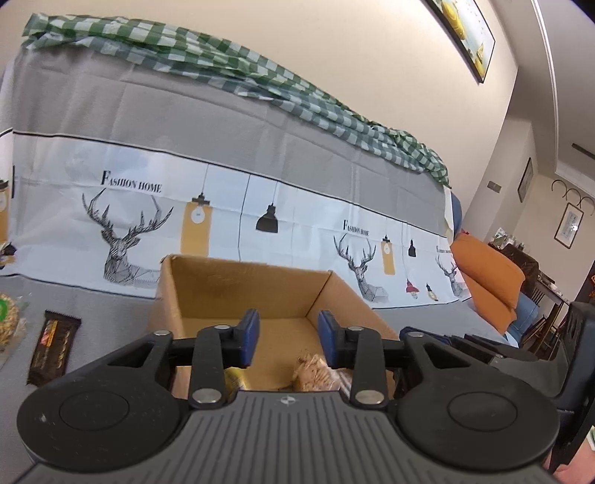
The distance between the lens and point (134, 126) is 42.8 cm.
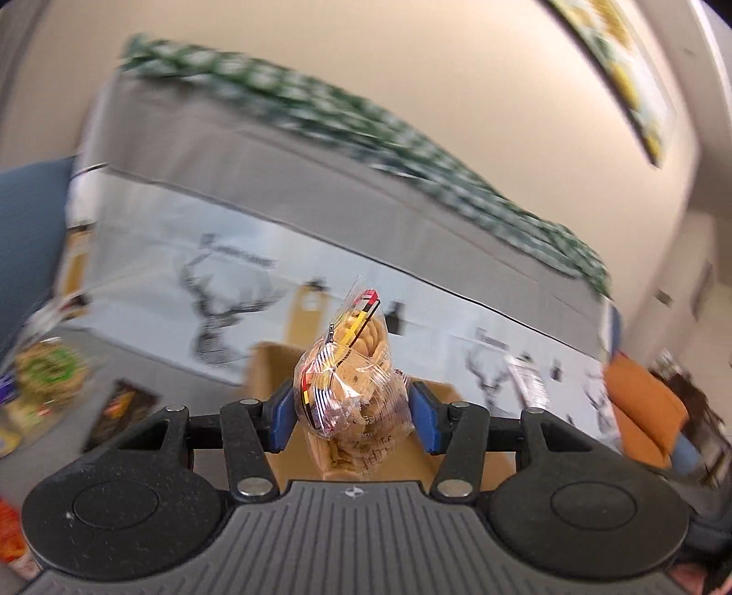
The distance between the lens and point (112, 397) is 29.6 cm.
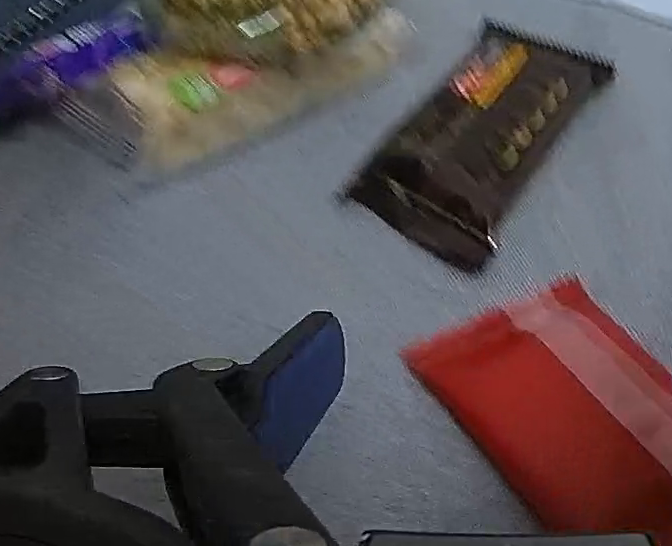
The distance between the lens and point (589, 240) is 22.7 cm.
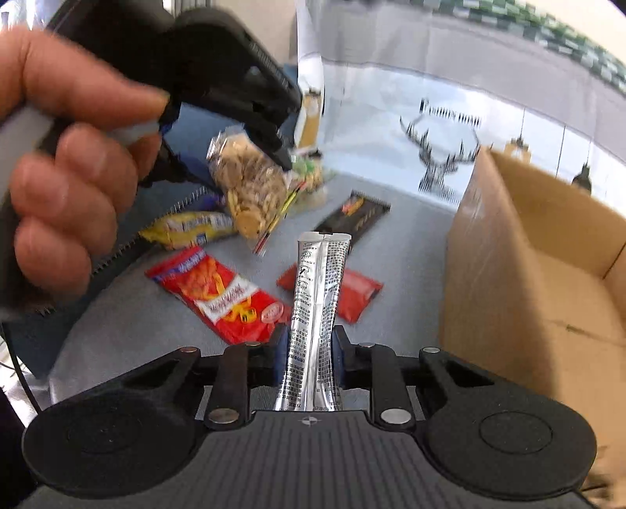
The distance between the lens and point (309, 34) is 44.3 cm.
